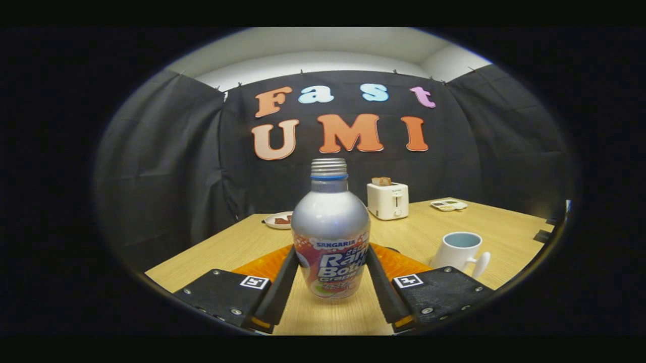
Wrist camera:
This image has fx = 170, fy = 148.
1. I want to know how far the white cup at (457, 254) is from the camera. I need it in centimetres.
17.8 centimetres
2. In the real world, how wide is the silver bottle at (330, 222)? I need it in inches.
2.2 inches
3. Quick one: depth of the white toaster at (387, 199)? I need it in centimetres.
58.5 centimetres
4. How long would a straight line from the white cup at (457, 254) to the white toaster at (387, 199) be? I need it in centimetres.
41.4 centimetres
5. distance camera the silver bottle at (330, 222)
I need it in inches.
4.1 inches
